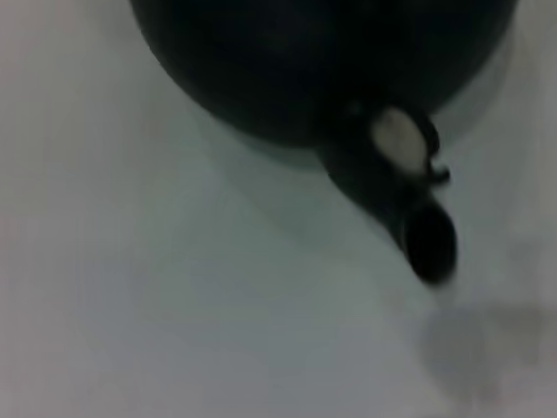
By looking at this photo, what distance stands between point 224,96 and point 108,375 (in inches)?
4.38

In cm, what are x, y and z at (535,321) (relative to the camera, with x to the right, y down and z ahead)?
(9.9, 4.4, 25.2)

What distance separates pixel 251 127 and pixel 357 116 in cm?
3.8

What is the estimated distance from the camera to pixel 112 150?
24.8cm

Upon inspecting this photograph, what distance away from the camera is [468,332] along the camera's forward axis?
24.9 centimetres

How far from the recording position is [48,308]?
236mm

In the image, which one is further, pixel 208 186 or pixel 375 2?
pixel 208 186

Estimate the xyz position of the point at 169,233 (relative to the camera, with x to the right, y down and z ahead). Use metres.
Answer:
(-0.042, 0.010, 0.245)

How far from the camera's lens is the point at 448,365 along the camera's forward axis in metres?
0.246

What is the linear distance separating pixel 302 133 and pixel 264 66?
2.5cm

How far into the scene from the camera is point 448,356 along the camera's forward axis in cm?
24.6

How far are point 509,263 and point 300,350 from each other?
8.9 cm

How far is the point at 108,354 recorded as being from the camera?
0.235 meters

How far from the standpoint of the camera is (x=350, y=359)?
0.796 ft

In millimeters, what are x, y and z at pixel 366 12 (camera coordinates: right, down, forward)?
(24, -54, 175)

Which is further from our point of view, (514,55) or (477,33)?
(514,55)

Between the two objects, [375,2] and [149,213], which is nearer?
[375,2]

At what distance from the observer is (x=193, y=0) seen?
182 mm

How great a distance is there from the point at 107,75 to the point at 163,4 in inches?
2.86

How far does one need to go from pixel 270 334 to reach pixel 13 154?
0.389ft

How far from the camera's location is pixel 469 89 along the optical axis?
0.874 ft
